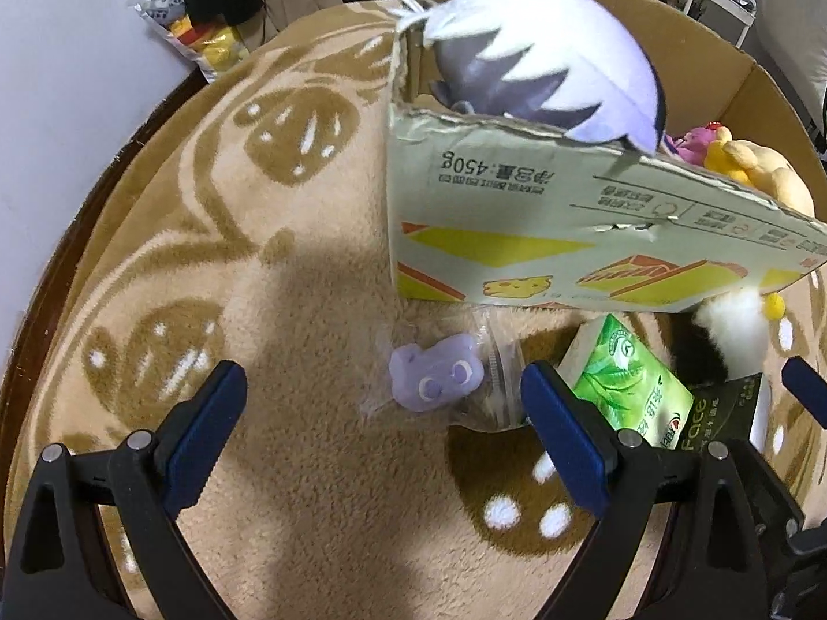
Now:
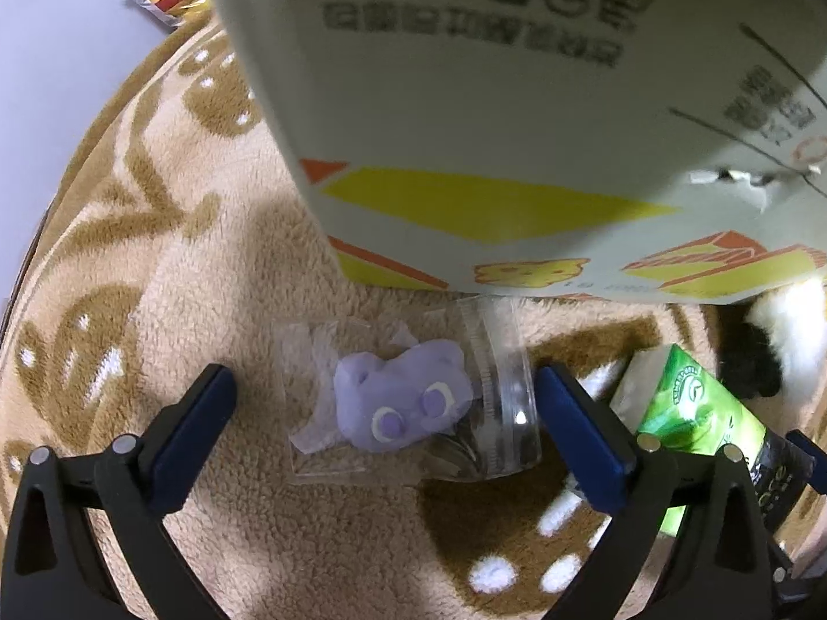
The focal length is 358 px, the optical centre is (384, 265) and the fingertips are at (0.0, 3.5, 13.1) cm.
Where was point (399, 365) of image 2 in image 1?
[435, 350]
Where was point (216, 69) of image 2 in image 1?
[272, 125]
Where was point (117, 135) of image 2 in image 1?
[178, 172]
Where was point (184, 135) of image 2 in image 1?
[249, 180]
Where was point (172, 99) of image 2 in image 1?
[233, 147]
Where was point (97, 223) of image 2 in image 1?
[175, 247]
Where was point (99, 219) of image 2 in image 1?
[176, 244]
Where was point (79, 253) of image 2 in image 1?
[157, 271]
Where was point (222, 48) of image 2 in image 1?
[272, 104]
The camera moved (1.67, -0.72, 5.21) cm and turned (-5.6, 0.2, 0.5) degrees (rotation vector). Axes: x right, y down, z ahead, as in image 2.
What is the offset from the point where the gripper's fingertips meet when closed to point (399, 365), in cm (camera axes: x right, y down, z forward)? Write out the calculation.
In image 1: (435, 350)
Lens distortion: small
With the camera's turn undone = (435, 350) rotated by (5.6, -0.2, -0.5) degrees = (433, 313)
Parallax in y = 313 − 365 = -52 px
Pixels from centre = 313 − 265 = 48 px
Depth = (focal length × move down − pixels from centre × move ahead) ÷ parallax = (358 × (-0.72) − 48 × 5.21) ÷ (-52) = (-257.76 − 250.08) ÷ (-52) = -507.84 ÷ (-52) = 9.8 cm
Right of the camera = (x − centre x) × depth ÷ focal length = (399 − 384) × 9.8 ÷ 358 = 0.4 cm
Down from the camera = (y − centre y) × depth ÷ focal length = (365 − 265) × 9.8 ÷ 358 = 2.7 cm
Offset = (right, down, depth) − fingertips = (0.4, 2.7, 9.8) − (0.0, 3.5, 13.1) = (0.4, -0.8, -3.3) cm
Between the fingers? maybe
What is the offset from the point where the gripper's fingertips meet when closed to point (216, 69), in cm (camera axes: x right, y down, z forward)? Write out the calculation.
In image 1: (272, 125)
Lens distortion: too large to triangulate
Depth ≈ 17.5 cm
Right of the camera ≈ -10.1 cm
Down from the camera ≈ -11.8 cm
Offset = (right, down, depth) − fingertips = (-10.1, -11.8, 17.5) − (0.0, 3.5, 13.1) = (-10.1, -15.3, 4.4) cm
Between the fingers? no
